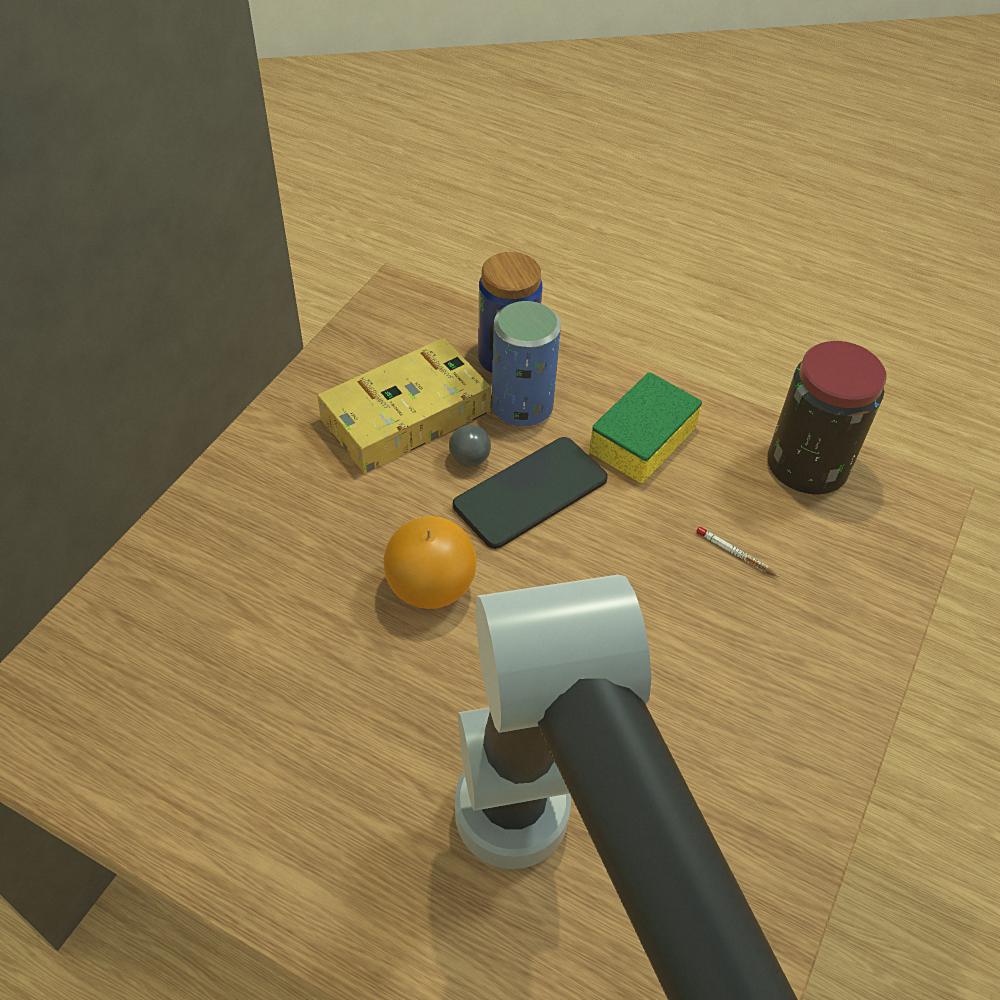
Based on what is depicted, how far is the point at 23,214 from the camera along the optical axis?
970mm

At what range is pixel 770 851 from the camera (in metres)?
0.849

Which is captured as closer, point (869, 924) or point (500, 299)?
point (500, 299)

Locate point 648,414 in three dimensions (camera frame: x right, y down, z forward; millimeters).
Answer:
(151, -87, 1087)

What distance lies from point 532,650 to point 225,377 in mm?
958

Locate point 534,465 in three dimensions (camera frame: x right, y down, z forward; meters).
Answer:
(0.035, -0.035, 1.083)

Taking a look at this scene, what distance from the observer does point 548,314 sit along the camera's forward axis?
105.6 centimetres

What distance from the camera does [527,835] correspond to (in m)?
0.816

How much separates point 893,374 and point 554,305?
0.771 m

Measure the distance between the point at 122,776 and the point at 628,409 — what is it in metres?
0.584

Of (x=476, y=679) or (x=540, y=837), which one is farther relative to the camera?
(x=476, y=679)

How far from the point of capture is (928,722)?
183.4 cm

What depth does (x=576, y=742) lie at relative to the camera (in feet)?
1.670

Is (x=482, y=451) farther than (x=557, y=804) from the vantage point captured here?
Yes

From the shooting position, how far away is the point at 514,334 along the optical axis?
103.7 centimetres

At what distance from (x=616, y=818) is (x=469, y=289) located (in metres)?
2.113

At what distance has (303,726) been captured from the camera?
906 millimetres

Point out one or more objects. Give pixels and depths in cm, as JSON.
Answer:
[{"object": "box", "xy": [404, 404], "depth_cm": 108.9}, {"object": "can", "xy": [525, 363], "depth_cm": 105.0}]
